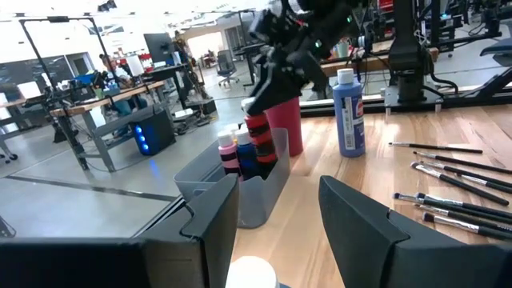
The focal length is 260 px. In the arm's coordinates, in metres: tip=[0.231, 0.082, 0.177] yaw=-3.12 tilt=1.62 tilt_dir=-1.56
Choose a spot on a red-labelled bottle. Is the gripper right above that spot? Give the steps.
Red-labelled bottle: pixel (260, 140)
Spot straight below the gripper: below the picture
Offset right in the picture ≈ -0.019 m
Offset up in the picture ≈ 0.287 m
Picture right, in the arm's axes = (cos(yaw), sin(yaw)) = (cos(-3.12), sin(-3.12)) = (-1.000, -0.022)
Picture up, in the arm's axes = (-sin(yaw), cos(yaw)) = (0.022, -1.000)
Move = offset right × picture right + offset up × picture up = -0.019 × (-1.000, -0.022) + 0.287 × (0.022, -1.000) = (0.025, -0.287) m
New position = tip + move = (0.231, 0.082) + (0.025, -0.287) = (0.256, -0.205) m
Distance to move = √(0.025² + (-0.287)²) = 0.288 m
Lined up (within 0.02 m)? 0.288 ≥ 0.02, so no
